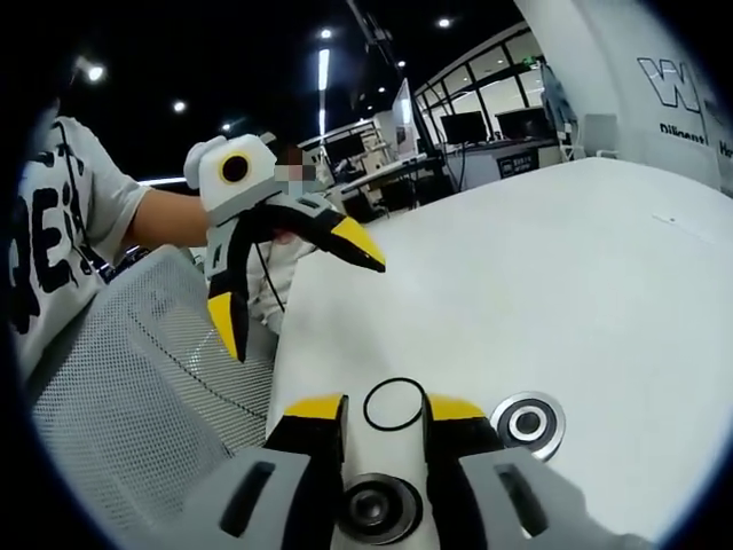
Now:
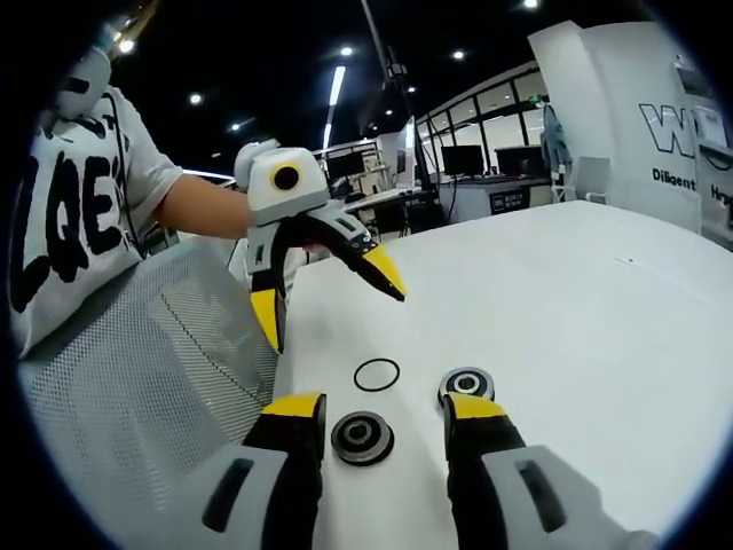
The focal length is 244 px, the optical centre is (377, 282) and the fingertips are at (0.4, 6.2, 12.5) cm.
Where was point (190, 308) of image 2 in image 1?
[166, 327]
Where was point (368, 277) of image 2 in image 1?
[342, 254]
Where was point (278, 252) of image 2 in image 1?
[239, 250]
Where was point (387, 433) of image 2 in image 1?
[412, 508]
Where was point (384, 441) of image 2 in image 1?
[404, 520]
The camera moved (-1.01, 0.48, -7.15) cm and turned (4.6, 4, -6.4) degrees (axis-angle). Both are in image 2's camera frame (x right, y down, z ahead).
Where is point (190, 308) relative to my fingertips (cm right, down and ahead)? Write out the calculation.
Match in image 1: (166, 327)
Lens distortion: too large to triangulate
Depth by eye: about 20.7 cm
Right of the camera: about -20.3 cm
Down from the camera: about 2.9 cm
From the fingertips = (right, down, depth) - fingertips = (-20.3, 2.9, 20.7) - (0.4, 6.2, 12.5) = (-20.7, -3.3, 8.2) cm
Between the fingers? no
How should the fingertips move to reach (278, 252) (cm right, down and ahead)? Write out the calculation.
Match in image 1: (239, 250)
Lens distortion: too large to triangulate
Depth by eye: about 21.0 cm
Right of the camera: about -9.0 cm
Down from the camera: about -2.7 cm
From the fingertips = (right, down, depth) - fingertips = (-9.0, -2.7, 21.0) - (0.4, 6.2, 12.5) = (-9.4, -8.9, 8.5) cm
Between the fingers? no
